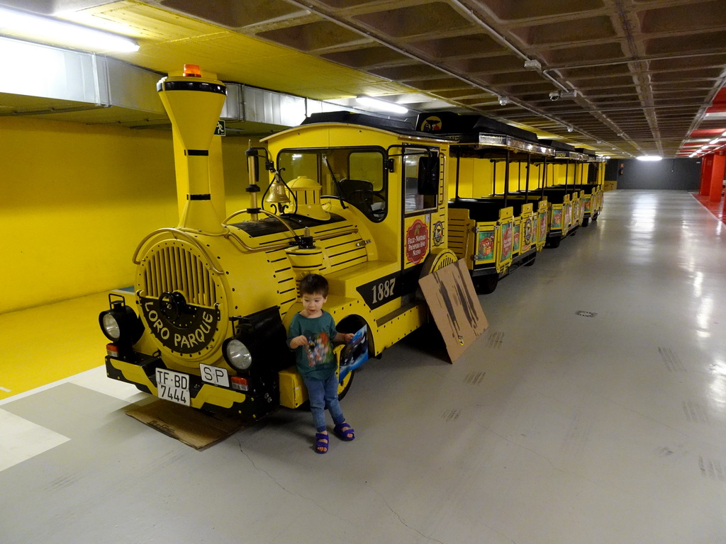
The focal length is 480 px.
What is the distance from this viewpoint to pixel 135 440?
3611mm

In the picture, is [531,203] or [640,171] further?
[640,171]

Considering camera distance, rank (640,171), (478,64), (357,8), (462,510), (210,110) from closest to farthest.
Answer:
(462,510), (210,110), (357,8), (478,64), (640,171)

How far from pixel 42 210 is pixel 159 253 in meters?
4.81

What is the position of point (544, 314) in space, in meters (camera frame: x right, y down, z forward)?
(2.58, 0.61, 6.84)

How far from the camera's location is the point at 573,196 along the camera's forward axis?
14.3 meters

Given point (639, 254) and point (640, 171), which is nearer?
point (639, 254)

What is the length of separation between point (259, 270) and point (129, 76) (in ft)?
14.0

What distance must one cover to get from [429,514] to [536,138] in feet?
29.9

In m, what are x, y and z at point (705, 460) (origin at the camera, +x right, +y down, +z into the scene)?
(2.37, 1.31, 3.34)

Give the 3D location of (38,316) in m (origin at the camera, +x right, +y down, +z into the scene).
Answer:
(-4.48, 0.62, 6.66)

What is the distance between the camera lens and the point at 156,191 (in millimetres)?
8812

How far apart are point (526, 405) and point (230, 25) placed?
4250mm

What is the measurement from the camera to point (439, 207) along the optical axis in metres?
5.68

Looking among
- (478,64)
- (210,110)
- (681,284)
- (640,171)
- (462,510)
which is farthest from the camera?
(640,171)

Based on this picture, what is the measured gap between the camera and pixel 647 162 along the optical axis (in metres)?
42.4

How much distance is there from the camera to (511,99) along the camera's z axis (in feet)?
27.9

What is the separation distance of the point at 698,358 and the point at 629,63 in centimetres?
351

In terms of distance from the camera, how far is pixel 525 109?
9930 millimetres

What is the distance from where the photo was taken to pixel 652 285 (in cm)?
842

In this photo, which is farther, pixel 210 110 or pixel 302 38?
pixel 302 38

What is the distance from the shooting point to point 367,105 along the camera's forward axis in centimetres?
975

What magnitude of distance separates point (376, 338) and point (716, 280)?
7571mm
